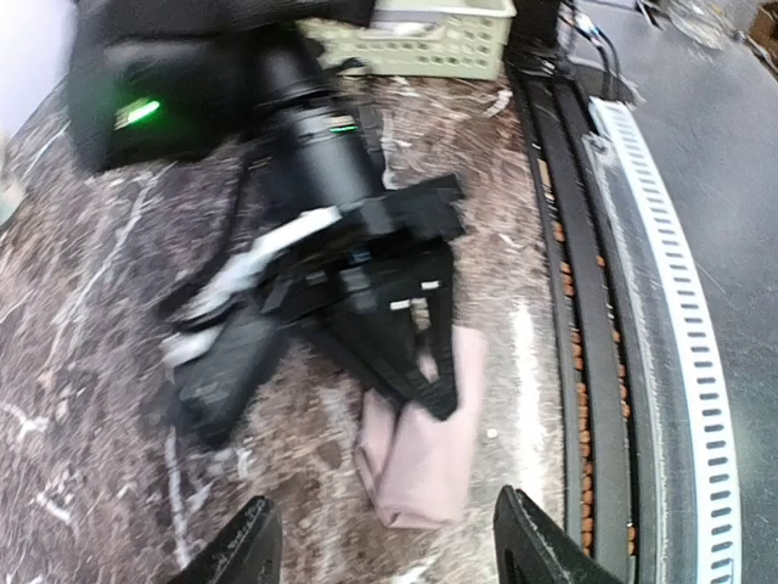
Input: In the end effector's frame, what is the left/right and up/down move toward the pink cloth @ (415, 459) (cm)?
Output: It's 1.4 centimeters right and 5.7 centimeters down.
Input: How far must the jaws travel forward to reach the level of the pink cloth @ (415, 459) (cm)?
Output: The pink cloth: 7.3 centimeters.
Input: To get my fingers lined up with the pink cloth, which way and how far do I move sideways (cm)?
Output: Estimate: 1.4 centimeters right.
